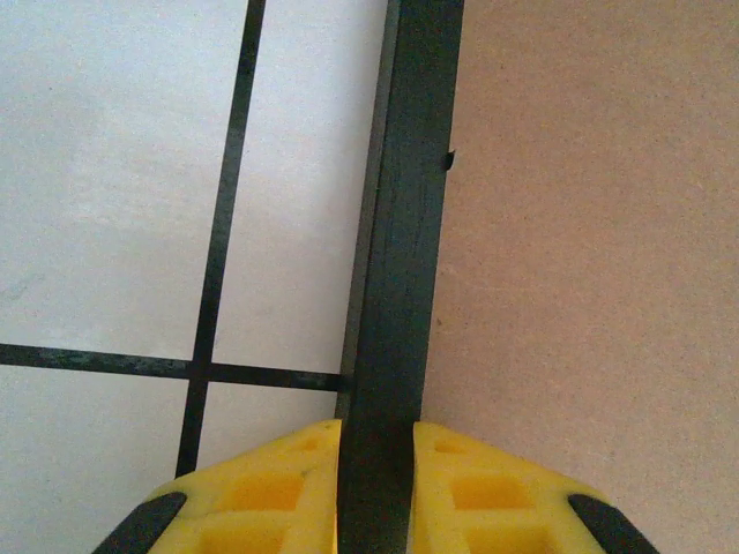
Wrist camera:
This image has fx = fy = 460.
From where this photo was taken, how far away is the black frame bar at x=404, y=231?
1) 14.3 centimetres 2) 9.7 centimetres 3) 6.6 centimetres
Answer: 2
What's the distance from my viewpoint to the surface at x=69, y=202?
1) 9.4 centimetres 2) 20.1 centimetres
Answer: 1
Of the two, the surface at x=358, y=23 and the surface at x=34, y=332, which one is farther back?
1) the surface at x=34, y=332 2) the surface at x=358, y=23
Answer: 2
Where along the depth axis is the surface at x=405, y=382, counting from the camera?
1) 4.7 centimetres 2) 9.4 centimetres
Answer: 2
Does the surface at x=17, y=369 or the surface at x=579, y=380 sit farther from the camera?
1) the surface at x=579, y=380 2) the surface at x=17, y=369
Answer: 1
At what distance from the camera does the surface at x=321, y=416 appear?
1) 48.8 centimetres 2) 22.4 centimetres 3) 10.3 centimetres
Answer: 3
